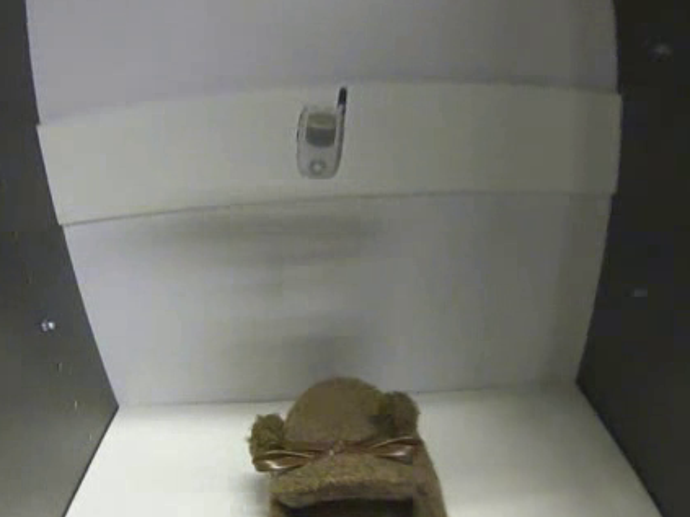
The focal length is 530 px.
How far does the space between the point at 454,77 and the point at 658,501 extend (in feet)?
0.969

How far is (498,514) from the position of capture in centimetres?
24.7

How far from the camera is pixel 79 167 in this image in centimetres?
28.3

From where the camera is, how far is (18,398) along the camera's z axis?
0.227m

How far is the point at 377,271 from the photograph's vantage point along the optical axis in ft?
1.052

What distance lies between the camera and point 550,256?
12.75 inches

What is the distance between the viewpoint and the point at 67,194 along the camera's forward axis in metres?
0.289

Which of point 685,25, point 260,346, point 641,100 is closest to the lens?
point 685,25

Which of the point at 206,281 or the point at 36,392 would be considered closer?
the point at 36,392

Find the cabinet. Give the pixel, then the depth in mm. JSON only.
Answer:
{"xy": [178, 486], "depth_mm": 270}

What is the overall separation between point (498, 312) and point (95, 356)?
271 mm

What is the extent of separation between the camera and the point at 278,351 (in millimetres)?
339

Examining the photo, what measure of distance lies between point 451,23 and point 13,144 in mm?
247

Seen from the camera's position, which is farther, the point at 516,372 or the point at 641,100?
the point at 516,372

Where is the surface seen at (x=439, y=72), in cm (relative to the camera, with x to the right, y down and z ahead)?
(5.2, -12.0, 27.8)

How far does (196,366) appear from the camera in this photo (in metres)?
0.341

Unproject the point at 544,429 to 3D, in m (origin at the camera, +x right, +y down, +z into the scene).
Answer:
(0.132, 0.123, 0.316)

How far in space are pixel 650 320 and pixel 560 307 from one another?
0.246ft
